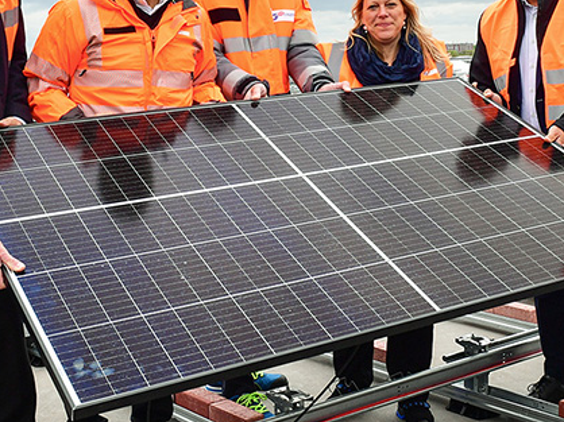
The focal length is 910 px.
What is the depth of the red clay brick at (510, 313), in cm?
756.6
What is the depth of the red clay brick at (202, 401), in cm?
556.2
